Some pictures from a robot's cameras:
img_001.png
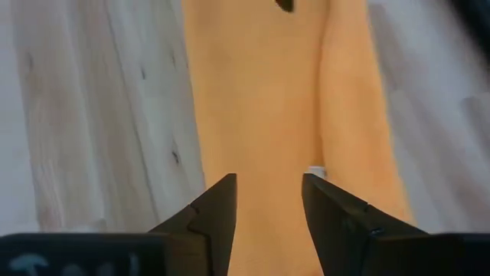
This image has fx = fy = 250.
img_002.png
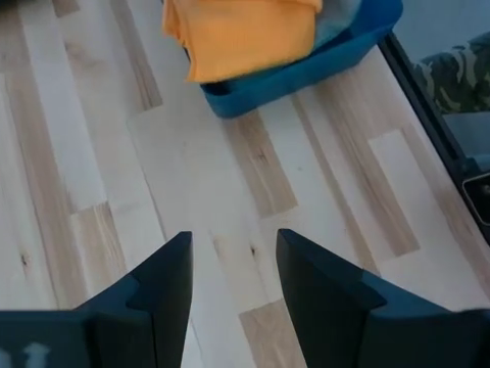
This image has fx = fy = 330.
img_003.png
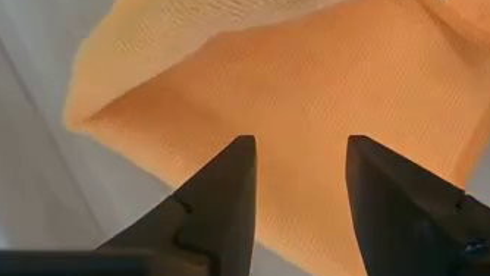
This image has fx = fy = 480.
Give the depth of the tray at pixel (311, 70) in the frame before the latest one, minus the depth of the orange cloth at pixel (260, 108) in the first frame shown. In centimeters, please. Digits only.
10
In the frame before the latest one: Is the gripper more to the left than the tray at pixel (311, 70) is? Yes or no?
Yes
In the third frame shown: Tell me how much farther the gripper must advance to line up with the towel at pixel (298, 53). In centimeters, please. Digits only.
10
